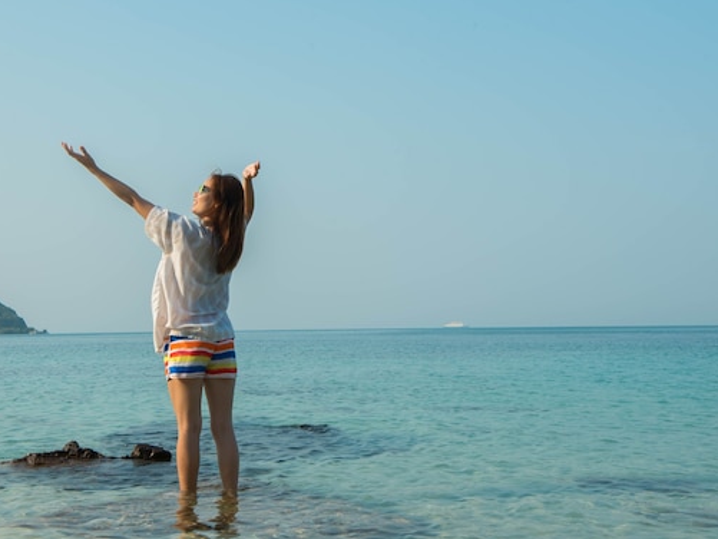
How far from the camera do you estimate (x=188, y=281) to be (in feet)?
20.7

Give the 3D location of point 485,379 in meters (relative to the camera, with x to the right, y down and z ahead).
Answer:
(3.95, 3.43, 27.28)

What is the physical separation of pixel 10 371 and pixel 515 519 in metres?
33.2

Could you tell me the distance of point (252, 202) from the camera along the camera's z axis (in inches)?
253

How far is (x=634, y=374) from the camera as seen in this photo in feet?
94.1

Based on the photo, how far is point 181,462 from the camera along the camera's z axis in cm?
680

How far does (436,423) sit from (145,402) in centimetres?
780

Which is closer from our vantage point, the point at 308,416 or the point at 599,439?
the point at 599,439

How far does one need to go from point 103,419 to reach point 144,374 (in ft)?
53.6

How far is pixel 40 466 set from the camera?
973 centimetres

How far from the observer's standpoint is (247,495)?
8.08 m

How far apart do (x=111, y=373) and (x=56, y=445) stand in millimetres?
22755

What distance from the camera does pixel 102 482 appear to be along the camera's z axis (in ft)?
28.9

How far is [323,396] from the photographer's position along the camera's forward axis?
21183 millimetres

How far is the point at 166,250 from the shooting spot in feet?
20.7

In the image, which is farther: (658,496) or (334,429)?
(334,429)

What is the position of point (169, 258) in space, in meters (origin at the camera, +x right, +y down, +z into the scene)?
(-1.37, -0.08, 6.34)

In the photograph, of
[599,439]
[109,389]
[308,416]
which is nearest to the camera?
[599,439]

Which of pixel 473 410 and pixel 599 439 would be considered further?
pixel 473 410

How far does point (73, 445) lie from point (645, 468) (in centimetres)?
662

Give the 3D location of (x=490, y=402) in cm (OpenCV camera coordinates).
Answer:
(279, 281, 1847)

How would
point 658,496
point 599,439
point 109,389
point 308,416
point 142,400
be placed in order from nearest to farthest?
1. point 658,496
2. point 599,439
3. point 308,416
4. point 142,400
5. point 109,389

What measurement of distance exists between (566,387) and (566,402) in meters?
4.53
